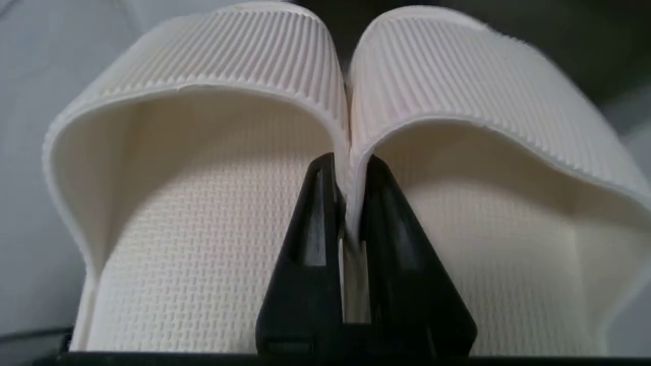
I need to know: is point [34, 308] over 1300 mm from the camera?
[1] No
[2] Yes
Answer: 1
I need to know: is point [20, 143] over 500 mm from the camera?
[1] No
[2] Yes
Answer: 2
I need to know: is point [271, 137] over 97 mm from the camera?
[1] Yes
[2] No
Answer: 1
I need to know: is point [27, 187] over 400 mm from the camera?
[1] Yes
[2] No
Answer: 1
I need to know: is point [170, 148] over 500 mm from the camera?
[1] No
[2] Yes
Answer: 1
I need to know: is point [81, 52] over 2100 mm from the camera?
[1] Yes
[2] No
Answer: 2
